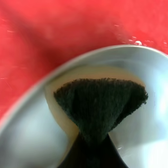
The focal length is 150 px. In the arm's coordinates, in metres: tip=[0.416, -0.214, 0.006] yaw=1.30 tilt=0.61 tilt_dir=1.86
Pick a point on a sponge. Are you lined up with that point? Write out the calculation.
Sponge: pixel (101, 105)
Going straight down, the gripper lands at: (82, 129)
Offset right in the image ~ -0.002 m
Offset up in the image ~ 0.024 m
Image right, in the arm's axes = (cos(yaw), sin(yaw)) = (cos(1.30), sin(1.30)) = (0.267, 0.964)
Image up, in the arm's axes = (-sin(yaw), cos(yaw)) = (-0.964, 0.267)
Move = offset right * image right + offset up * image up = -0.002 * (0.267, 0.964) + 0.024 * (-0.964, 0.267) = (-0.024, 0.004) m
New position = tip + move = (0.416, -0.214) + (-0.024, 0.004) = (0.392, -0.210) m
Length of the move = sqrt((-0.024)**2 + 0.004**2) = 0.024 m
Lined up (within 0.02 m)? 0.024 >= 0.02, so no
